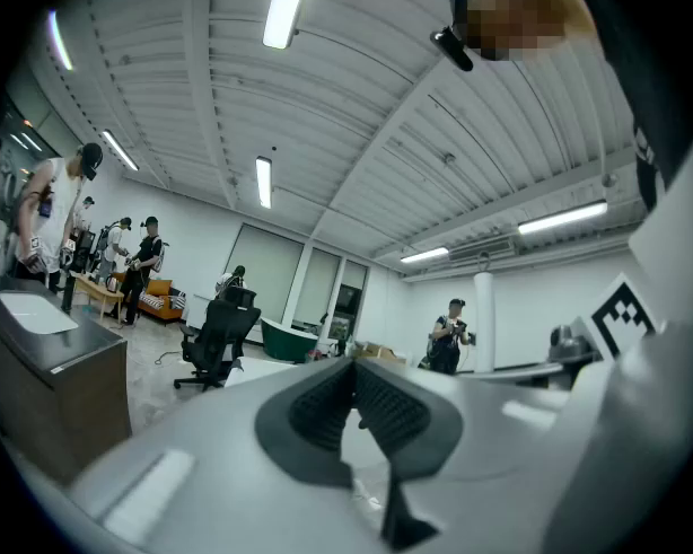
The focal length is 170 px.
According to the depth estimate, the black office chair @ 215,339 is 1.2 m from the camera.
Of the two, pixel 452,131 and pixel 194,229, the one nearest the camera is pixel 452,131.
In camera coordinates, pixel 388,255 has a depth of 3.9 m.
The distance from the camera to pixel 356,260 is 4.5 m.
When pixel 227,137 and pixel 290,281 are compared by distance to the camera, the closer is pixel 227,137.
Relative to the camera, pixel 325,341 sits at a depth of 3.7 m.
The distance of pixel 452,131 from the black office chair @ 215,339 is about 2.8 m.
